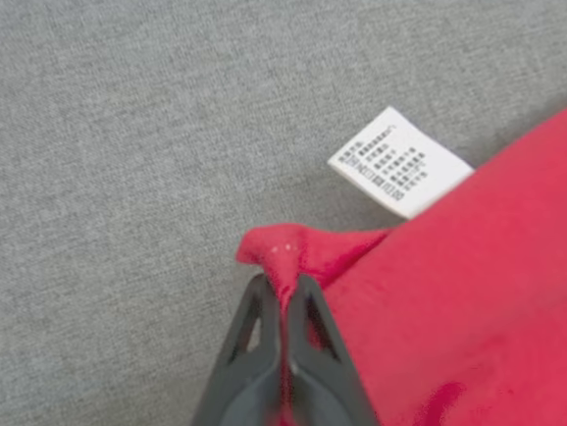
Q1. How far from the camera would you say the care label at <401, 168> is?
A1. 13.1 cm

Q2. Hey, how wide's the care label at <401, 168>?
A2. 2.8 cm

